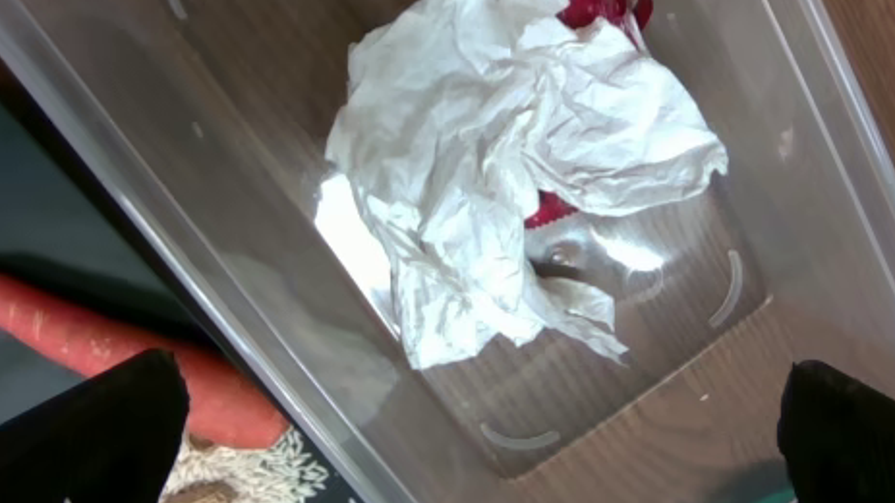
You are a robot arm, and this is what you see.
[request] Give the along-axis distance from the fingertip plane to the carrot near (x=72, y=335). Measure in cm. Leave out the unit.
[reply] 10.5
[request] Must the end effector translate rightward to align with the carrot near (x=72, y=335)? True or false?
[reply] False
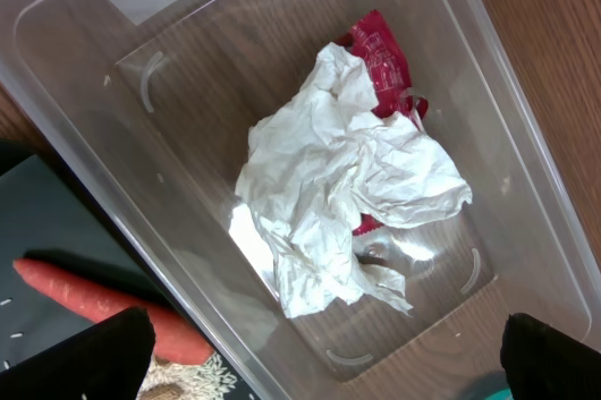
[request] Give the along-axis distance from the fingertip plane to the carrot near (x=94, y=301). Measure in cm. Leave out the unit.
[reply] 10.5
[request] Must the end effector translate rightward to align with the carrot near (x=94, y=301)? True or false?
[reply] False
